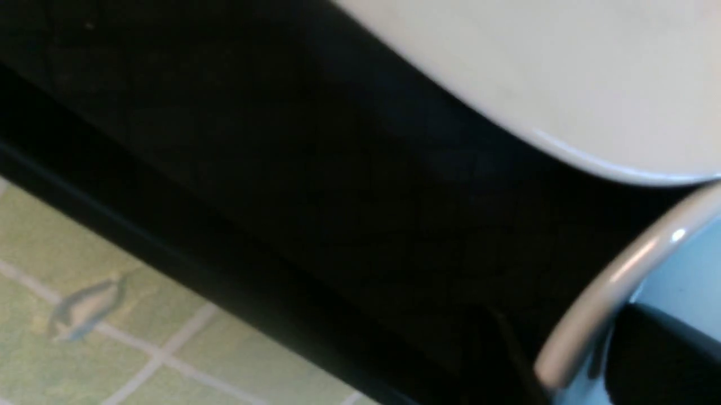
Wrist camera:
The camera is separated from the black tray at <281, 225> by 11.1 cm.
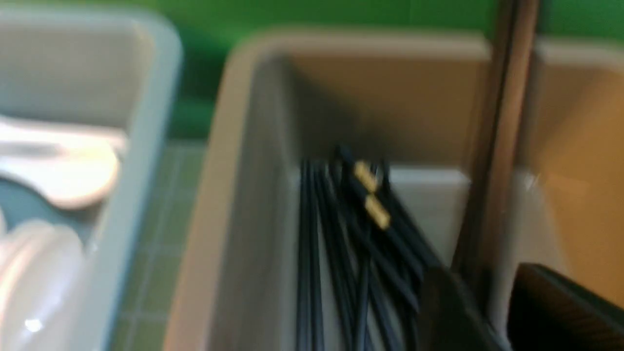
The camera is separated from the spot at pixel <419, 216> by 27.1 cm.
